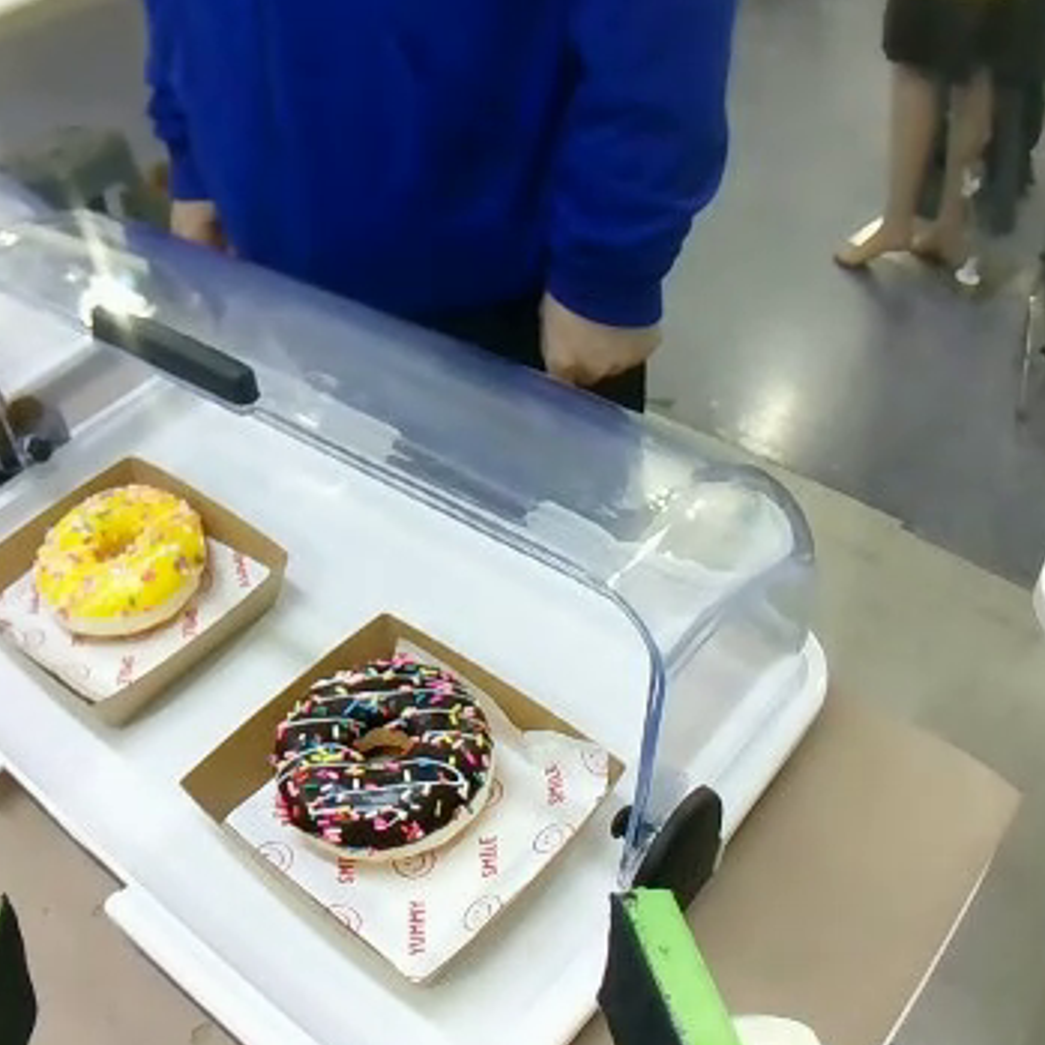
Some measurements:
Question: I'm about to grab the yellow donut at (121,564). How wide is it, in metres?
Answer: 0.091 metres

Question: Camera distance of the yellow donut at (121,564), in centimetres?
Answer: 54.6 centimetres

